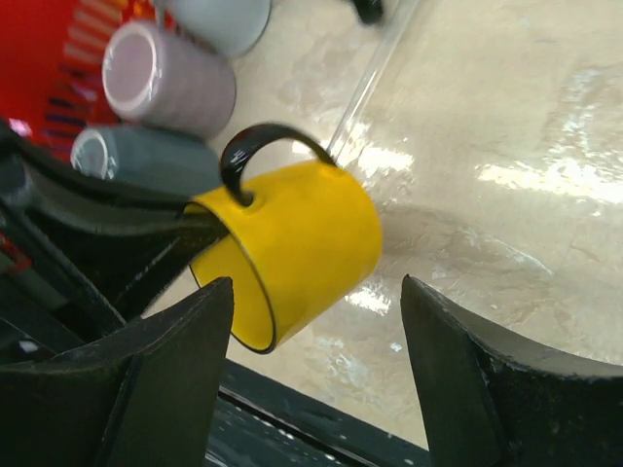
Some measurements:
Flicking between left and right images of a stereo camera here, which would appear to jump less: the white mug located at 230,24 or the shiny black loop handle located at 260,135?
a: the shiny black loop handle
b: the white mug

b

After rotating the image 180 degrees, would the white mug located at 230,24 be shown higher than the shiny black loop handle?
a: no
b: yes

a

